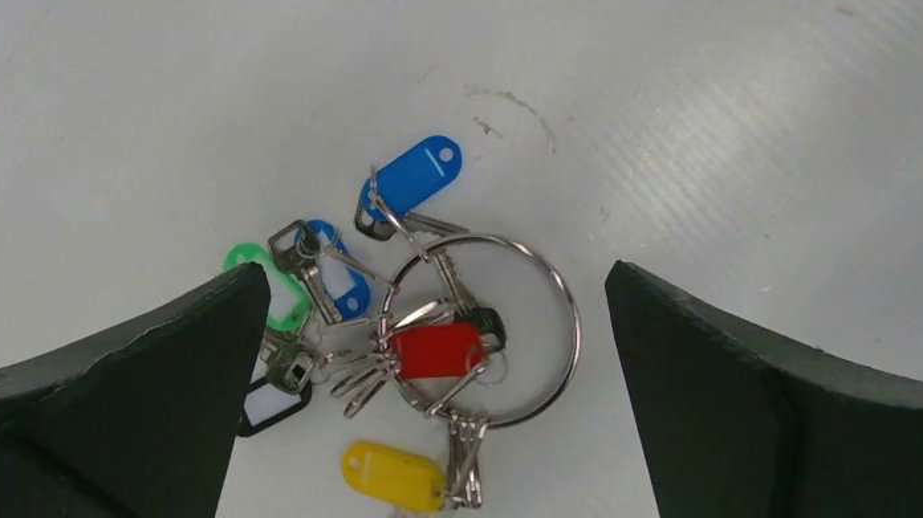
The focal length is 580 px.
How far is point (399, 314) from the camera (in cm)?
25.2
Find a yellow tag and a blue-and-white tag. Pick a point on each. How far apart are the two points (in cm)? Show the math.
Yellow tag: at (391, 474), depth ≈ 24.7 cm
Blue-and-white tag: at (341, 286), depth ≈ 25.8 cm
Gap across the image ≈ 8.3 cm
Depth gap = 25.8 - 24.7 = 1.1 cm
Total distance = sqrt(gap across the image^2 + depth gap^2) = sqrt(8.3^2 + 1.1^2) = 8.4 cm
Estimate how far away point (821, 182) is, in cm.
21.4
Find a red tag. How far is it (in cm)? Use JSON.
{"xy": [439, 350], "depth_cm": 24.2}
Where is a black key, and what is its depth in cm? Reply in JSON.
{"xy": [486, 325], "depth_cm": 24.0}
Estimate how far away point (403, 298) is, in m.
0.252
